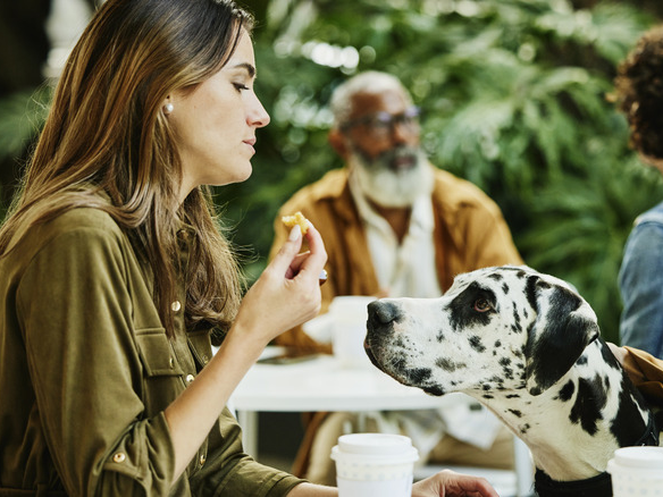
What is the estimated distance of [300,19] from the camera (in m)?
6.92

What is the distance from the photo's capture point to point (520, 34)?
19.8 ft

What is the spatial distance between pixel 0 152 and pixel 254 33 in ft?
6.59

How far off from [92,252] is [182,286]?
392 millimetres

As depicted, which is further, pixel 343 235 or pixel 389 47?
pixel 389 47

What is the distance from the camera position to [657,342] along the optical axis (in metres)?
2.33

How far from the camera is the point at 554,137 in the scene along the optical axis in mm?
5337

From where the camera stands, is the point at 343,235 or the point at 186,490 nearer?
the point at 186,490

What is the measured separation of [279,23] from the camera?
6.64 metres

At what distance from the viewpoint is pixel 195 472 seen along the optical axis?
1.74 m

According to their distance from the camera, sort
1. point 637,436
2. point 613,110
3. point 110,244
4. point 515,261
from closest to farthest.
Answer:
1. point 110,244
2. point 637,436
3. point 515,261
4. point 613,110

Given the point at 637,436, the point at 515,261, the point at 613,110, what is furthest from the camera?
the point at 613,110

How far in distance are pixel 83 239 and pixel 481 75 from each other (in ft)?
15.3

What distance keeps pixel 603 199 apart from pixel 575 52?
149 centimetres

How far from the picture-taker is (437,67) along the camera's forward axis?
5786 mm

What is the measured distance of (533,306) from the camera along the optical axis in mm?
1718

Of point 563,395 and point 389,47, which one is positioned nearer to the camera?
point 563,395

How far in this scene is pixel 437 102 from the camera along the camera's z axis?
5770mm

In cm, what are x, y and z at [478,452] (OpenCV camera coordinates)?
(61, 85, 365)

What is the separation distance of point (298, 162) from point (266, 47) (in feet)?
2.82

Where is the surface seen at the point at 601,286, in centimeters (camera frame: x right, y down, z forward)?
(153, 22, 496)

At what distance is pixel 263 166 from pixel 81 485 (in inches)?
187

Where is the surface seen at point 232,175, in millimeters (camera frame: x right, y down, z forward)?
(-194, -143, 1721)
